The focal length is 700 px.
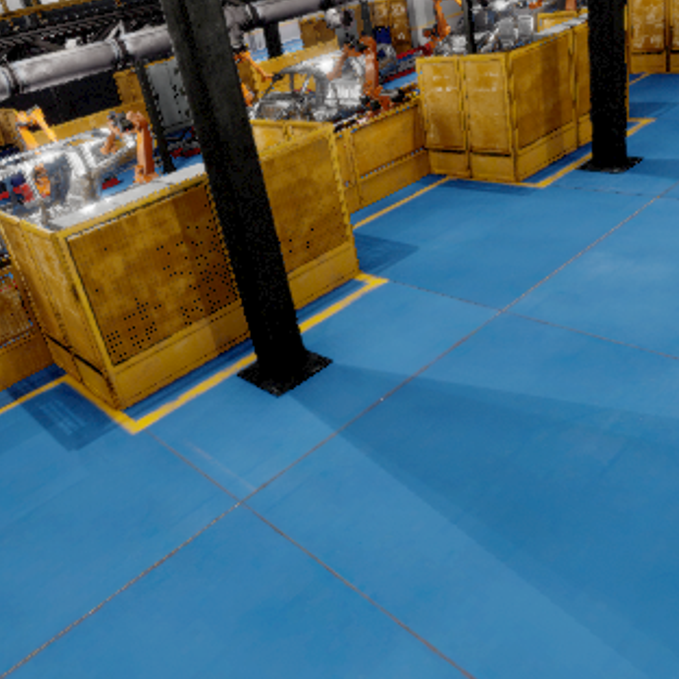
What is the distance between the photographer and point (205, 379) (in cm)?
842

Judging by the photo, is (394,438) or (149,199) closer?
(394,438)

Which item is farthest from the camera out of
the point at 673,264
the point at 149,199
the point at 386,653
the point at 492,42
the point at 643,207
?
the point at 492,42

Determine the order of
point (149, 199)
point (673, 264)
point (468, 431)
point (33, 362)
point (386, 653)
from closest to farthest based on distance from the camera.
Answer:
point (386, 653), point (468, 431), point (149, 199), point (673, 264), point (33, 362)

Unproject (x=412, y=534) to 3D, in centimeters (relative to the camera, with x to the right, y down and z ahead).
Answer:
(57, 153, 577)

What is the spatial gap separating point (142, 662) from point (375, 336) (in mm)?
4537

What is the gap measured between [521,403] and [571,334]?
54.5 inches

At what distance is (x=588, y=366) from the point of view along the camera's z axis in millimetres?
7267

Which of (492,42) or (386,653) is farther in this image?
(492,42)

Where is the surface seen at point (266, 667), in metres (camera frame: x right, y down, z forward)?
(-0.51, 2.21, 4.98)

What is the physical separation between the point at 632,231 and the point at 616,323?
254 centimetres

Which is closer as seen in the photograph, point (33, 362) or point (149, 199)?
point (149, 199)

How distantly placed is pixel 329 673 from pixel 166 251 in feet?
16.2

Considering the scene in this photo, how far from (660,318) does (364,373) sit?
329cm

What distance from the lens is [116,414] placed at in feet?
26.6

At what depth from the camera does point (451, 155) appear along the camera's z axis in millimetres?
13142

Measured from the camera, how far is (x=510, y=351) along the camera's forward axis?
25.5 feet

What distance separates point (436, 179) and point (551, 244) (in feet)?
13.2

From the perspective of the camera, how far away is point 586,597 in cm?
501

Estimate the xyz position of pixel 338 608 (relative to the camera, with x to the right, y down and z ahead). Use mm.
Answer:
(-22, 1930, 5284)

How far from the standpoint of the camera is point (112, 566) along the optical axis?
6.04 meters

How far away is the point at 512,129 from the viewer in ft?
39.1

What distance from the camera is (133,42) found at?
12.0 metres
